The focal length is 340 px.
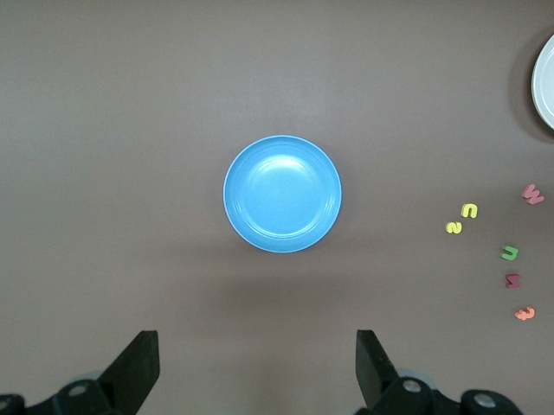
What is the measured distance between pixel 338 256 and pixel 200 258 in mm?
248

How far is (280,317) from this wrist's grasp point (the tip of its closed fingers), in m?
0.471

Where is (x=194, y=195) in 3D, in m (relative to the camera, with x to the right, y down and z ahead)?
(-0.149, -0.027, 0.587)

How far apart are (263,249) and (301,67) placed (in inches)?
12.32

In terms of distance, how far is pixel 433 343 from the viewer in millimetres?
621

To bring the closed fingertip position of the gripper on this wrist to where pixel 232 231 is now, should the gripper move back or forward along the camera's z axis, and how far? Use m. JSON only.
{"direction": "forward", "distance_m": 0.431}

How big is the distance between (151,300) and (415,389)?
592 mm

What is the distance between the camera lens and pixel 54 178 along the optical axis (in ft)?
1.918

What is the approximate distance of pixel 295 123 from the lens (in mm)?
569

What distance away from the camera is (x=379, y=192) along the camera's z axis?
23.00 inches

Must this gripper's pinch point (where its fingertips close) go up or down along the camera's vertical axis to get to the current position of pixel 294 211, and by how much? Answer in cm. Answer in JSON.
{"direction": "up", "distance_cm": 6.2}

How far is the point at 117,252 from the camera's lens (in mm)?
602

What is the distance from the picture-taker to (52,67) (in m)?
0.559

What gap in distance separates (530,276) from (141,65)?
2.551 feet

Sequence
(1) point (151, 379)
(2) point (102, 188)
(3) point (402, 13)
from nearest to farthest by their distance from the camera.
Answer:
(1) point (151, 379), (3) point (402, 13), (2) point (102, 188)

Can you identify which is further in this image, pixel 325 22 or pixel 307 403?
pixel 307 403

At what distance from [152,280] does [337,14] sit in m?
0.558

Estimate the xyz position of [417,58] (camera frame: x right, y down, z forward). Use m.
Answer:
(0.229, -0.254, 0.553)

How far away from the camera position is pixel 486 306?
61.1 centimetres

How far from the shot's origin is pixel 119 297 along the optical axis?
613 millimetres

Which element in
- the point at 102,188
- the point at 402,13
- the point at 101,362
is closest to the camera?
the point at 402,13

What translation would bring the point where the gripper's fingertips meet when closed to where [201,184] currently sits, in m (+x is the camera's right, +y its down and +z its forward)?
(-0.126, -0.109, 0.420)

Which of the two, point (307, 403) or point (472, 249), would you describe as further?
point (307, 403)

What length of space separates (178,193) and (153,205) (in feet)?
0.165

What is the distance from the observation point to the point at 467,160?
0.576 metres

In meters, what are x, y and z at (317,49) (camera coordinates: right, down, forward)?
(0.062, -0.268, 0.552)

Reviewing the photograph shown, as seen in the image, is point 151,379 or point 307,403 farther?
point 307,403
